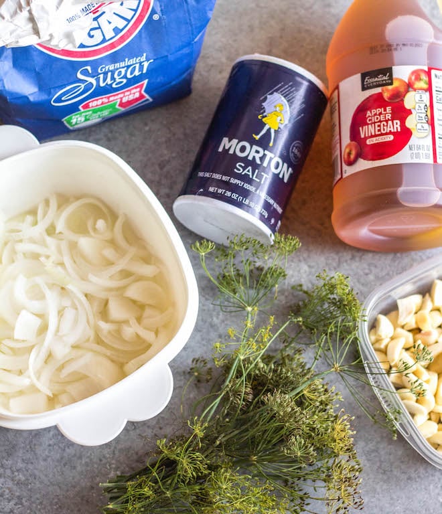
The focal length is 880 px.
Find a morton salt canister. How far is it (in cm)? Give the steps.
Location: (252, 150)
Edge pixels: (212, 240), (292, 63)
Apparent size = √((292 − 212)² + (240 − 63)²) = 194 px
True size ≈ 13.8 cm
Depth = focal length × true size ÷ apparent size = 880 × 13.8 ÷ 194 = 62.6 cm
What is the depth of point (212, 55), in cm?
70.2
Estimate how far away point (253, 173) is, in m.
0.62
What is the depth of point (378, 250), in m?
0.69
